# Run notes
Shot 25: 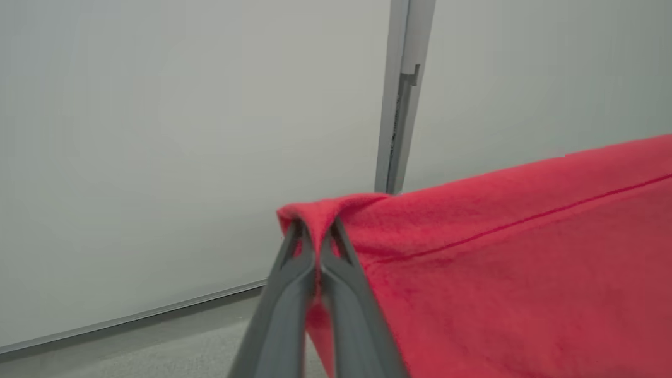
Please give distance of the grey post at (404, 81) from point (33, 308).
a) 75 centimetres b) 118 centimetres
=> a
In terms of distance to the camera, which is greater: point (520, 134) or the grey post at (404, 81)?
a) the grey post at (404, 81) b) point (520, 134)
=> b
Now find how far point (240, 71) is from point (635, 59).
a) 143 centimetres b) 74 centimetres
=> b
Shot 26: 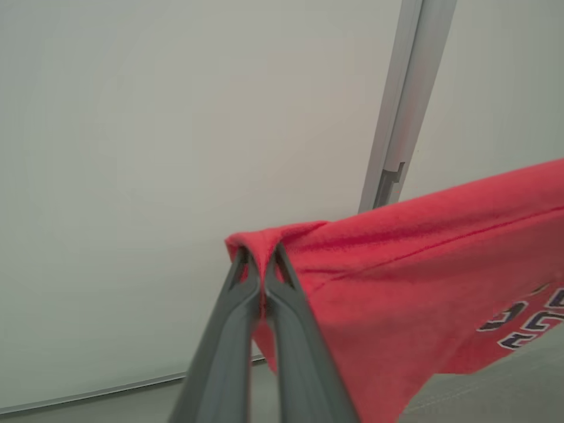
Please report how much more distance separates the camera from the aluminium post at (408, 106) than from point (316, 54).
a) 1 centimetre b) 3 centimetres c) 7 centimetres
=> c
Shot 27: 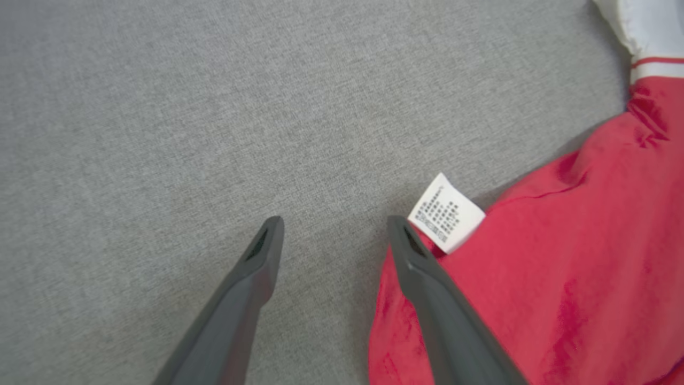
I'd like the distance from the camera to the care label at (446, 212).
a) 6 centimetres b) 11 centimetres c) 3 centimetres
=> b
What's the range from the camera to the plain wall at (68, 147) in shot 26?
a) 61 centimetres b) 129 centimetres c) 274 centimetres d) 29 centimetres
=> d
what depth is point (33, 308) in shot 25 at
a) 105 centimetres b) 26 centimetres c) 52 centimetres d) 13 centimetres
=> c
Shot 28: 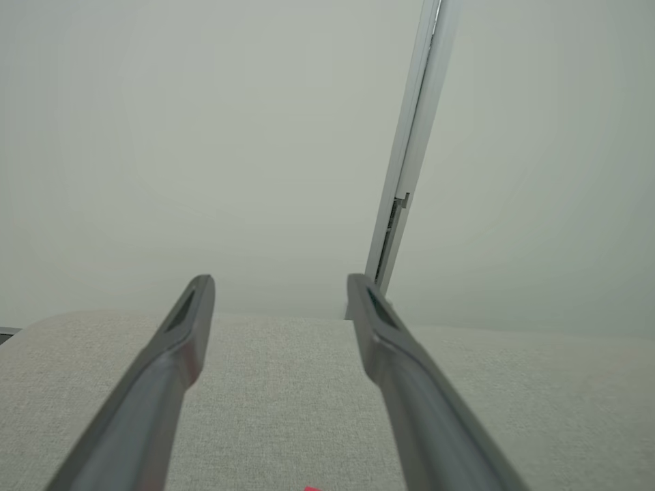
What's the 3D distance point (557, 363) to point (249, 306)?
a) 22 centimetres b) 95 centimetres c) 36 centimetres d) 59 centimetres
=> d
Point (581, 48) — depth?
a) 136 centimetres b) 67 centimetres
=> b
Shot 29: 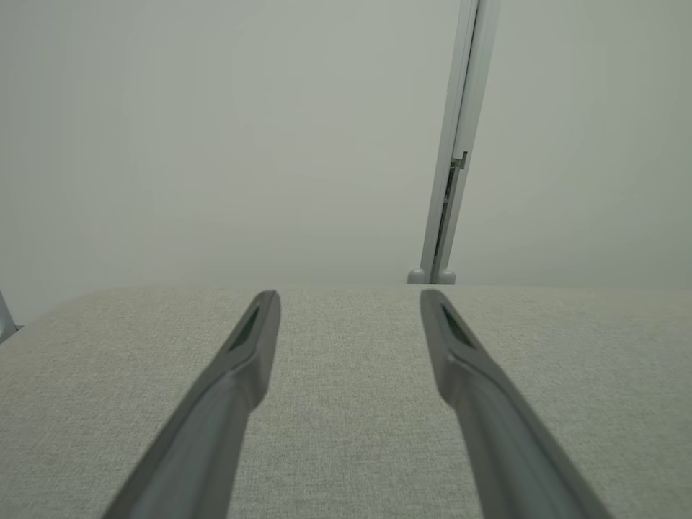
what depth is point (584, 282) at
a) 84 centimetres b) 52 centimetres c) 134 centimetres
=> a
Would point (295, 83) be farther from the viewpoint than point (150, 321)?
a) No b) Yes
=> b
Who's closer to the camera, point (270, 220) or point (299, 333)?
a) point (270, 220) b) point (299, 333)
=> b
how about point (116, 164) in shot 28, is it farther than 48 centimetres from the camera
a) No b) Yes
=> b
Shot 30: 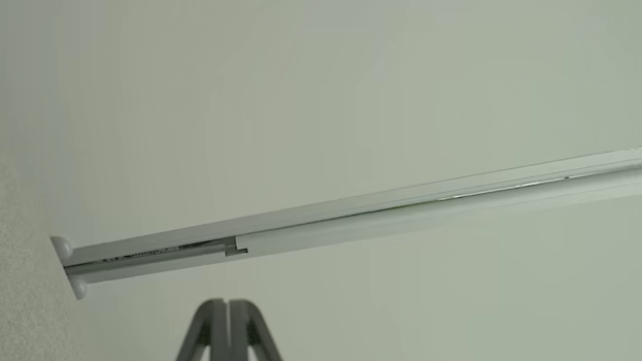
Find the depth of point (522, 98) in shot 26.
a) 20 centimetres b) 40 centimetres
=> b
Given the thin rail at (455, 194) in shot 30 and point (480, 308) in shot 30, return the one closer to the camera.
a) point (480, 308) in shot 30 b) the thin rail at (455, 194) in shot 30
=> b
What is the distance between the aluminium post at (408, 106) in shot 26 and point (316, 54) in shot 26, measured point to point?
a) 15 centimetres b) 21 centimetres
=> a
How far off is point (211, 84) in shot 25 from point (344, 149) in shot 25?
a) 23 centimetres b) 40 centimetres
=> a
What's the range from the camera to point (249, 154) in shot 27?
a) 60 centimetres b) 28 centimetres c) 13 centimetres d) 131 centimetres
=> c
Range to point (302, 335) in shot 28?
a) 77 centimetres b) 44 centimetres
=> b
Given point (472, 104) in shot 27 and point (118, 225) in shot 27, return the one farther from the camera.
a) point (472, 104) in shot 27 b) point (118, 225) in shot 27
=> a
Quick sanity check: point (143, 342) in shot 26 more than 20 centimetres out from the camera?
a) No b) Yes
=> b
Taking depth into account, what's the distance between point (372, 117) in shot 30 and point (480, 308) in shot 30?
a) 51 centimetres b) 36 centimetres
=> b
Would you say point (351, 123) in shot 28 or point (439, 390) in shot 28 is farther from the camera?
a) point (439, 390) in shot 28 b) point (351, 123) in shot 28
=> b
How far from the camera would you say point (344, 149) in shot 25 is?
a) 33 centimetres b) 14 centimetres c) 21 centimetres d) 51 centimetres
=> d
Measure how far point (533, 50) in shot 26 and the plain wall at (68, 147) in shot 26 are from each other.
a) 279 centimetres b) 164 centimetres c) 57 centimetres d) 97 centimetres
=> c
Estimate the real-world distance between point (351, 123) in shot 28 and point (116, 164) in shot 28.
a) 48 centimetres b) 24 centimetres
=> a
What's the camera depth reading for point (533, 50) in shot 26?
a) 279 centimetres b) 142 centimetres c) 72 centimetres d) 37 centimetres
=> d
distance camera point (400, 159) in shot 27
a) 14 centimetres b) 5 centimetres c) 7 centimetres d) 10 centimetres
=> a
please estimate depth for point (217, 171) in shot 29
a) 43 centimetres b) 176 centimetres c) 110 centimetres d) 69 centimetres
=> d
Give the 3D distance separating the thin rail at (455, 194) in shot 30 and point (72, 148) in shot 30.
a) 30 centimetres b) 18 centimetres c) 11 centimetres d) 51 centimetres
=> d
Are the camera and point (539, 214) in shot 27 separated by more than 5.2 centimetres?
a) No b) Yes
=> b
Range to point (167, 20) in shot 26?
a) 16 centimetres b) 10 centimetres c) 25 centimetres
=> c
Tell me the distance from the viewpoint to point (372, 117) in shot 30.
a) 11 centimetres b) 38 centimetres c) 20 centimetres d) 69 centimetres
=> d
